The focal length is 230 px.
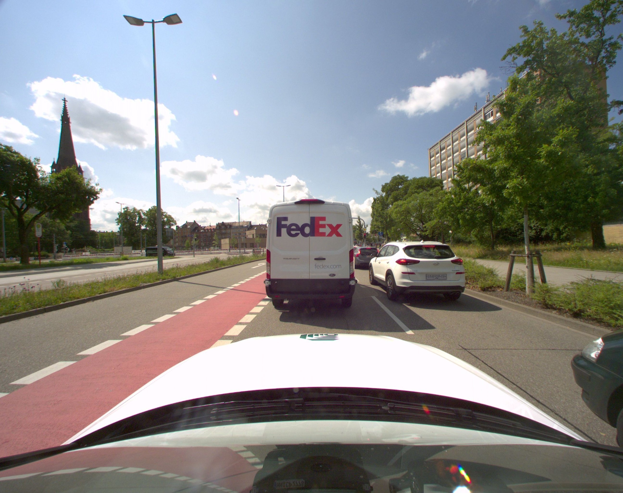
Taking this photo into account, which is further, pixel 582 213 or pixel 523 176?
pixel 582 213

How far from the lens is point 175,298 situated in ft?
22.7

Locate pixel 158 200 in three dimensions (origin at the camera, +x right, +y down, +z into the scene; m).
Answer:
(-7.56, -2.09, 11.16)

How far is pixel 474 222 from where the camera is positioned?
17.4m

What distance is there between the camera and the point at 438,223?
2701 centimetres

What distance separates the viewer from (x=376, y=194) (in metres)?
20.6

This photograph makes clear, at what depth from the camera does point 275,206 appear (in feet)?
17.2

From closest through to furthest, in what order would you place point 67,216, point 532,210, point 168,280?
point 168,280 < point 532,210 < point 67,216

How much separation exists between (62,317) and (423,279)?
8408 millimetres

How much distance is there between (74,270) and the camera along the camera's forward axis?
61.3ft

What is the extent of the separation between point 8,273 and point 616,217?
37438mm

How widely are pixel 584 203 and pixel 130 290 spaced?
21923mm

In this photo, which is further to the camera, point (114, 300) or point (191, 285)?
point (191, 285)

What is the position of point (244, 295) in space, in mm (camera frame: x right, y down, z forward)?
(-2222, 1545, 7243)

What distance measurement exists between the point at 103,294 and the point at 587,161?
13810 mm

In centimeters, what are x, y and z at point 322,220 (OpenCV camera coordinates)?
(15, -53, 512)

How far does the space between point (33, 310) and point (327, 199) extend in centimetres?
716

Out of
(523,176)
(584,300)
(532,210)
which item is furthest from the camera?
(532,210)

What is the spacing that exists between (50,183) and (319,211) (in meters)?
31.8

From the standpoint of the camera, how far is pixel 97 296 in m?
6.83

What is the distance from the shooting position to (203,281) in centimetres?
1044

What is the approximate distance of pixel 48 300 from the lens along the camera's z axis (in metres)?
5.94

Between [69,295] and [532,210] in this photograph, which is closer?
[69,295]
